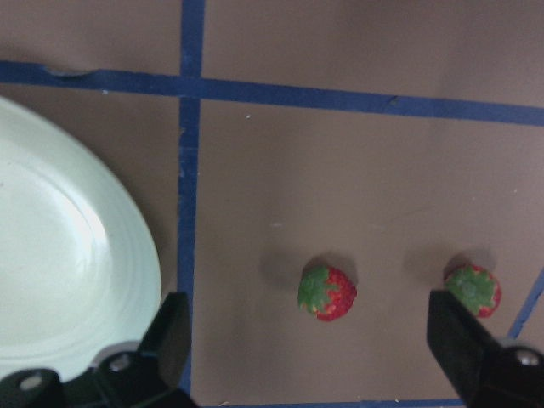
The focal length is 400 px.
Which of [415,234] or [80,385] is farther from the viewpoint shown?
[415,234]

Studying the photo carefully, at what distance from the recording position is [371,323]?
27.1cm

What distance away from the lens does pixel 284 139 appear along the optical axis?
200mm

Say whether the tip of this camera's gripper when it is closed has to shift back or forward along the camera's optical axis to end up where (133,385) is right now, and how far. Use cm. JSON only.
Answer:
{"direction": "back", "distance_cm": 7.0}

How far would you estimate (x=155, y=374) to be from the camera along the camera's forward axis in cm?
9.9

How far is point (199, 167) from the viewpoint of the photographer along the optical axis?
202mm

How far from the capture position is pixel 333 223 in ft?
0.74

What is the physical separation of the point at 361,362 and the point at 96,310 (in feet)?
0.60

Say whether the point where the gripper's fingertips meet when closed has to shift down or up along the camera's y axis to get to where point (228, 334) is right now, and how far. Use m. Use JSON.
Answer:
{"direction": "down", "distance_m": 0.048}

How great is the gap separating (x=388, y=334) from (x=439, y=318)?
157 mm

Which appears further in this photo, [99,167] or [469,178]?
[469,178]

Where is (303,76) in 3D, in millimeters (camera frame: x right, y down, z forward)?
(11, -59, 185)

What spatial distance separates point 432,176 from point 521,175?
0.05 meters

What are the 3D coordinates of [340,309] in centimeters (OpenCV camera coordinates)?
(3.5, 6.0, 22.4)

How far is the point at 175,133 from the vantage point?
0.19 meters

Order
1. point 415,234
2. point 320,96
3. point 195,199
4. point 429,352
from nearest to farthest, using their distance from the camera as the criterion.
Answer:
point 320,96 → point 195,199 → point 415,234 → point 429,352

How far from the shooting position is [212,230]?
8.71 inches

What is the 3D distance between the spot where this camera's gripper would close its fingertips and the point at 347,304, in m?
0.07

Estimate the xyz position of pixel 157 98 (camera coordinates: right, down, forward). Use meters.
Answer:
(-0.056, -0.048, 0.183)

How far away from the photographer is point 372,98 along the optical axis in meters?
0.19

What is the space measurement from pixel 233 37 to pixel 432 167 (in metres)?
0.12

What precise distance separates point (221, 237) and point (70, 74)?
108 mm

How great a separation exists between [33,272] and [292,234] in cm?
14.4

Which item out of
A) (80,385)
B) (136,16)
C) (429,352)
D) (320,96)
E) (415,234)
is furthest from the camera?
(429,352)

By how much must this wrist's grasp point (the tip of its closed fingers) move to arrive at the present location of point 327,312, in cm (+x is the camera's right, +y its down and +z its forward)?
(1.6, 2.3, 6.4)

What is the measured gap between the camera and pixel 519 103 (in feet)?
0.66

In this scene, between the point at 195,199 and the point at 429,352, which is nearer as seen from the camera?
the point at 195,199
